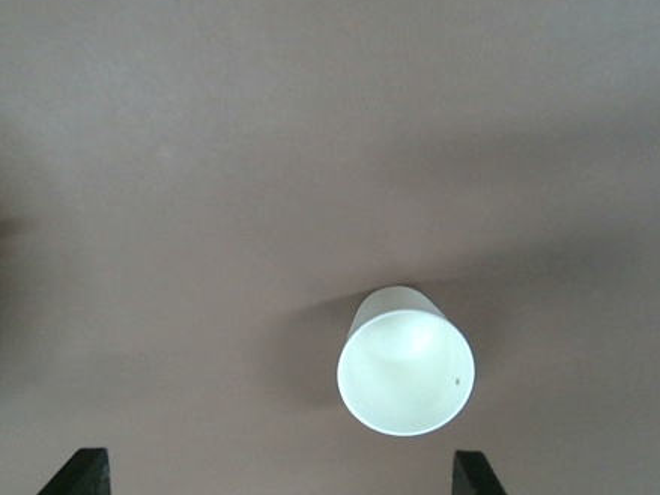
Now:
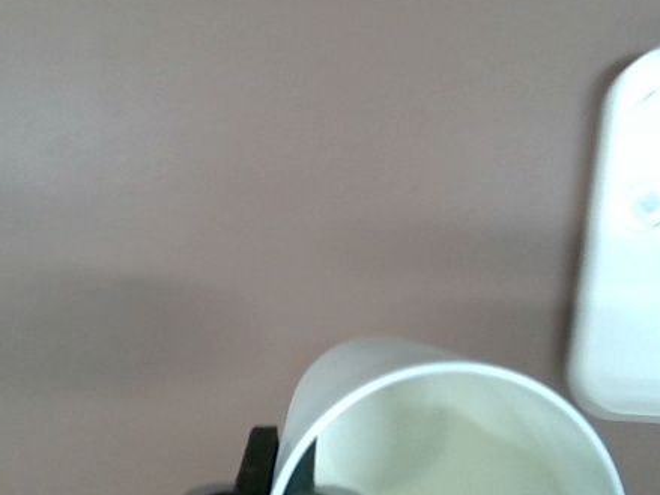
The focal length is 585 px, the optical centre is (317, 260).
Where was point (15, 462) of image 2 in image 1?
[334, 252]
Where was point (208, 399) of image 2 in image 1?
[498, 143]
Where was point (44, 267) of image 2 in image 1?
[319, 57]
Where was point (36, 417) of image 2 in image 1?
[344, 204]
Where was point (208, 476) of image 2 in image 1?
[512, 218]
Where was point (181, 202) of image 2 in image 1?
out of view
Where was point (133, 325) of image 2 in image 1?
[413, 90]
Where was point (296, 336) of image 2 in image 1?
[571, 57]
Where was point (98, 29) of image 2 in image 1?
out of view
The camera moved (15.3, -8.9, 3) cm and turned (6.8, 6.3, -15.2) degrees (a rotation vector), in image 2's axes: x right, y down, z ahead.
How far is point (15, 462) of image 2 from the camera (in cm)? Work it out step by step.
Same point in image 1: (334, 252)
Lens distortion: small
Corrected for the turn = (334, 252) rotated by (-6.8, -6.3, 15.2) degrees = (262, 317)
Shift in x = 262 - 15 = 247 px
Pixels from centre = 262 - 317 = -55 px
Depth = (focal length * move right - pixels from centre * move ahead) / shift = (585 * 15.3 - (-55) * 3) / 247 = (8950.5 - (-165)) / 247 = 9115.5 / 247 = 36.9 cm
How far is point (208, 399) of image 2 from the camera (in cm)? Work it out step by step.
Same point in image 1: (498, 143)
Lens distortion: small
Corrected for the turn = (498, 143) rotated by (-6.8, -6.3, 15.2) degrees = (443, 256)
Shift in x = 443 - 208 = 235 px
Pixels from centre = 443 - 317 = 126 px
Depth = (focal length * move right - pixels from centre * move ahead) / shift = (585 * 15.3 - 126 * 3) / 235 = (8950.5 - 378) / 235 = 8572.5 / 235 = 36.5 cm
